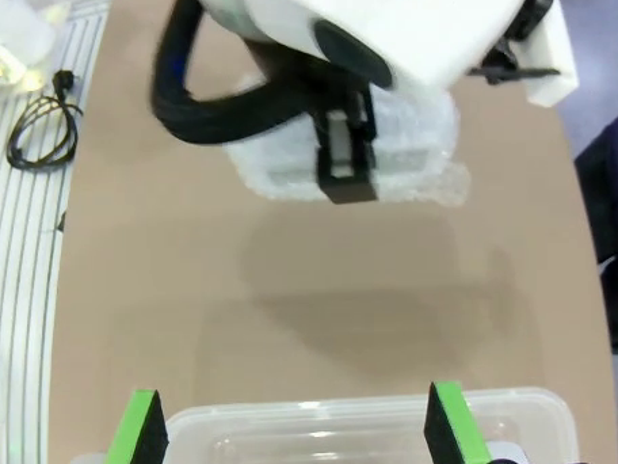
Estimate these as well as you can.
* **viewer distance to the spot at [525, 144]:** 52.3 centimeters
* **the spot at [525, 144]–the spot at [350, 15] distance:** 44.7 centimeters
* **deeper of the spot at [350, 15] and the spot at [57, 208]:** the spot at [57, 208]
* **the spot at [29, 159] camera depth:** 75.0 centimeters
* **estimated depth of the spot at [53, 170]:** 73.6 centimeters
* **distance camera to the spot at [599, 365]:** 42.7 centimeters
